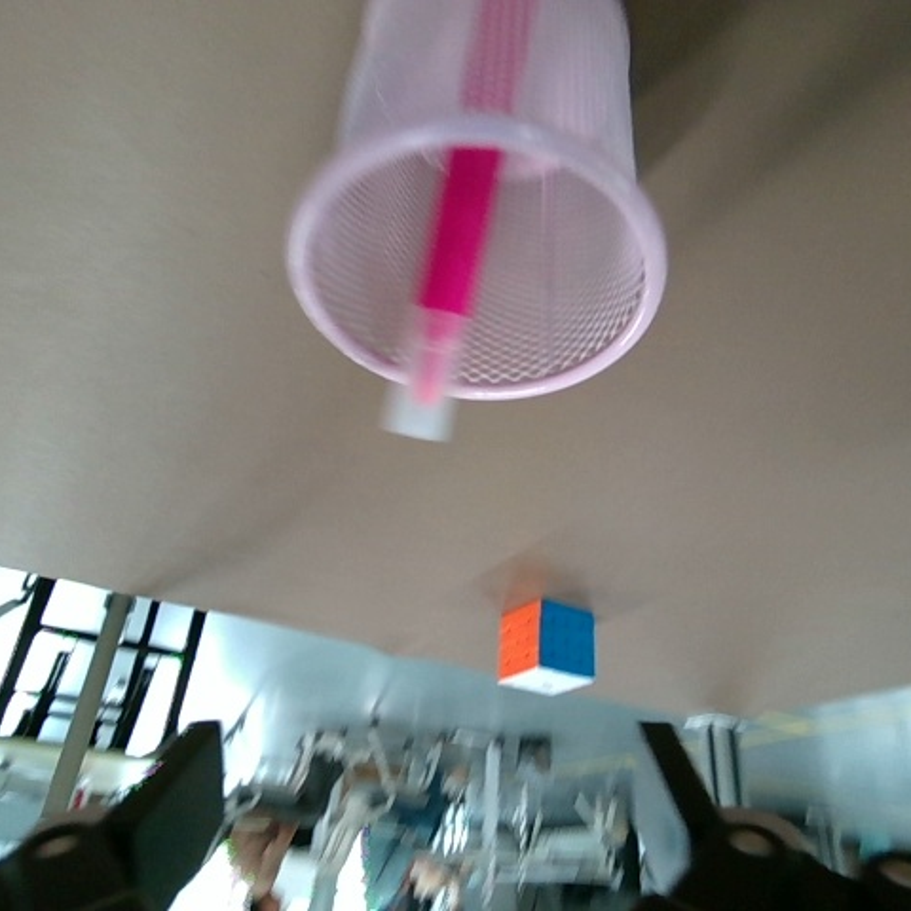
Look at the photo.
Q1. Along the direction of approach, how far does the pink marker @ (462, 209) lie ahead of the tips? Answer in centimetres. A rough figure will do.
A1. 4 cm

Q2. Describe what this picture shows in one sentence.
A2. An upside-down view of a plain brownish surface holding a pale pink mesh cup with a bright pink pen-like item in it and a puzzle cube, with a cluttered room in the background.

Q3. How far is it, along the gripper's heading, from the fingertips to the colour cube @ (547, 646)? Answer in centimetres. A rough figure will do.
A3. 41 cm

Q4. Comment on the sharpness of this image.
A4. The image is somewhat soft, with blur on the nearest objects and in the background.

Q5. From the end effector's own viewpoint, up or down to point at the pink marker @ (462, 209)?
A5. up

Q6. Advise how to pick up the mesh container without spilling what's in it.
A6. Grip its sides gently and keep it upright.

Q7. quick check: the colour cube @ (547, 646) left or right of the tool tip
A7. right

